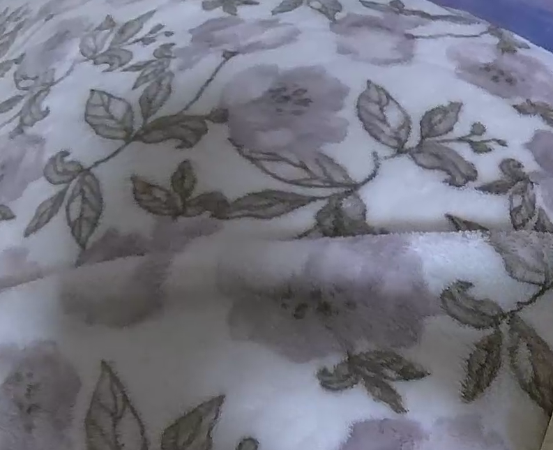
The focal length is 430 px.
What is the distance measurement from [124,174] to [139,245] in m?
0.043

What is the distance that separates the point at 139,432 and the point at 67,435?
3.2cm

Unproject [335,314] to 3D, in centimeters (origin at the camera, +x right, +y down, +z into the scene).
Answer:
(2.1, 3.2, 15.2)

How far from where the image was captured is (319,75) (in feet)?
0.734

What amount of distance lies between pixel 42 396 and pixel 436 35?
284 millimetres

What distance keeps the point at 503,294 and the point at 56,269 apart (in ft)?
0.618

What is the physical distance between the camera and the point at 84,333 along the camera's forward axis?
0.508ft

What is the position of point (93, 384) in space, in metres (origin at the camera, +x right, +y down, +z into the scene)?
(-0.072, 0.053, 0.145)

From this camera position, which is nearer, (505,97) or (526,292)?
(526,292)

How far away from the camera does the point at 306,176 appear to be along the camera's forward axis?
186mm

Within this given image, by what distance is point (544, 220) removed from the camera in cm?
16.9

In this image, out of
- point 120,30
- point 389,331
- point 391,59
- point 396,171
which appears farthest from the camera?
point 120,30

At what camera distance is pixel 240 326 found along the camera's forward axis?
15.2cm

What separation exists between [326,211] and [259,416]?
0.277ft

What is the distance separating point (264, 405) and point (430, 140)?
14.1 cm

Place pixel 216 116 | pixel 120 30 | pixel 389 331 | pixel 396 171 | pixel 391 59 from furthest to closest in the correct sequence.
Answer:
1. pixel 120 30
2. pixel 391 59
3. pixel 216 116
4. pixel 396 171
5. pixel 389 331

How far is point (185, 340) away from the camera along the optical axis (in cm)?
15.1

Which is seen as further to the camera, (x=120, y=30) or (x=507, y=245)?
(x=120, y=30)

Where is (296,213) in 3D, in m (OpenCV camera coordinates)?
(0.008, -0.004, 0.176)

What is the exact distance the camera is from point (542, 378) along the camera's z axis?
5.16 inches

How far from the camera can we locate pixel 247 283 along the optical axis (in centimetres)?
15.7

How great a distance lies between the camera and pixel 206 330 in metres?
0.152

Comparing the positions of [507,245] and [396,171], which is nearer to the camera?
[507,245]
